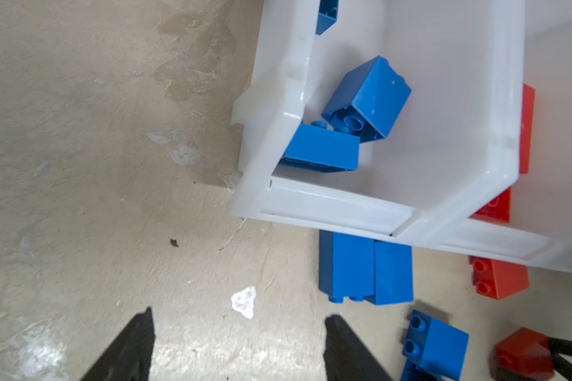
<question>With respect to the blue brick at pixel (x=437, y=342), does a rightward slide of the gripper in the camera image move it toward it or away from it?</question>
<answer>Toward it.</answer>
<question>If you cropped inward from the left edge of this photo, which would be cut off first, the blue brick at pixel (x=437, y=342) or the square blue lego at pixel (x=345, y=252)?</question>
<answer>The square blue lego.</answer>
